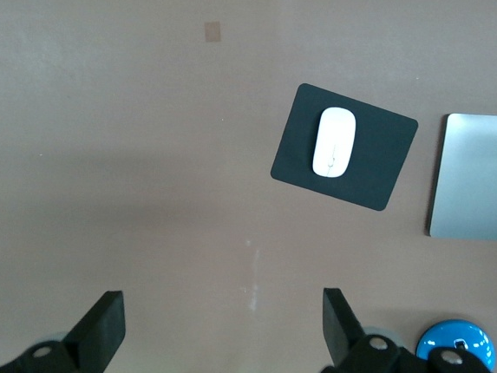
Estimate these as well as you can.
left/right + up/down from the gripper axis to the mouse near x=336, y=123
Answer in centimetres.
Right 15.1 centimetres / up 10.0 centimetres.
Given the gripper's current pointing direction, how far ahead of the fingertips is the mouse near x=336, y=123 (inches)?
Approximately 14.6 inches.
